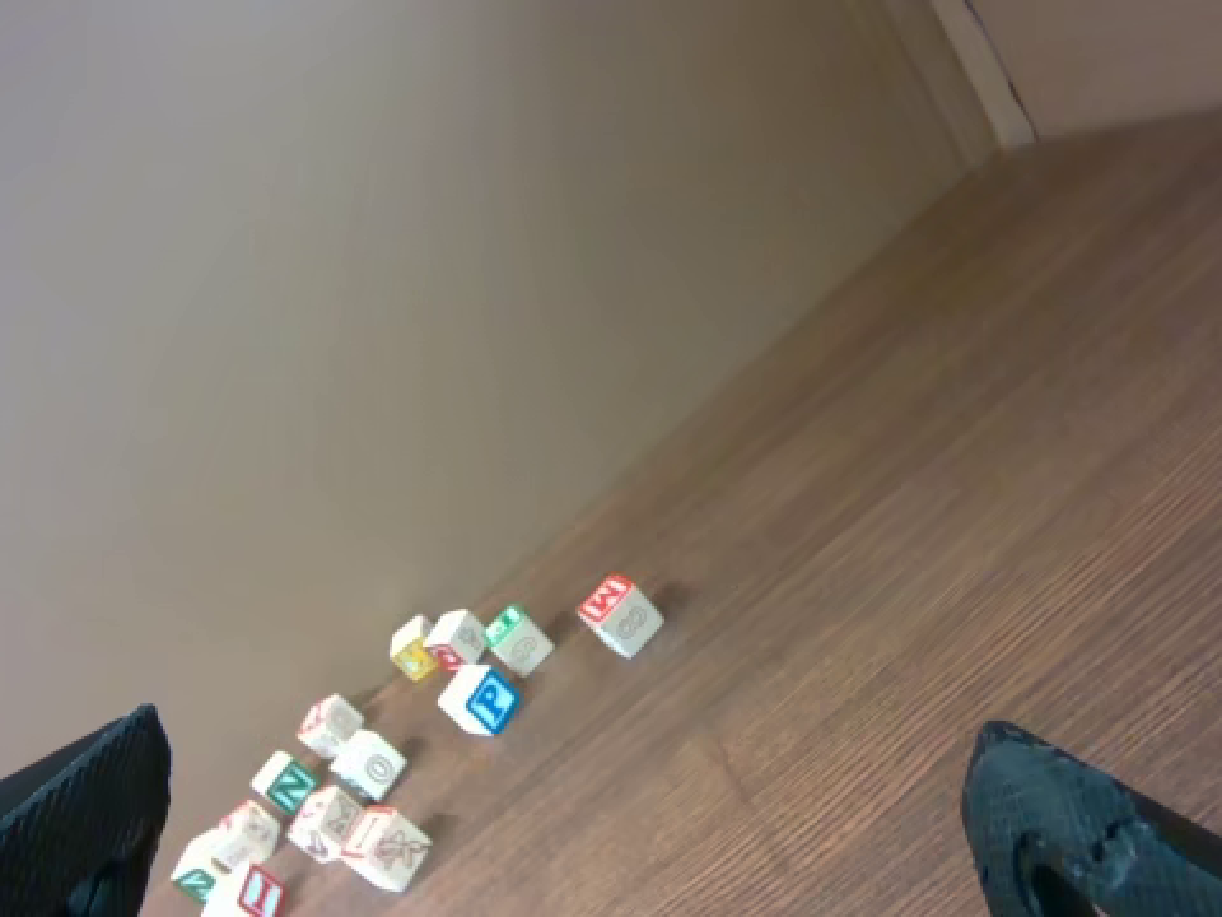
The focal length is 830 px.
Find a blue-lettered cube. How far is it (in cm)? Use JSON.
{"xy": [477, 699], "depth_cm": 48.8}
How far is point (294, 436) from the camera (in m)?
0.58
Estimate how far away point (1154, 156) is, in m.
0.51
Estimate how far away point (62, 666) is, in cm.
57.7
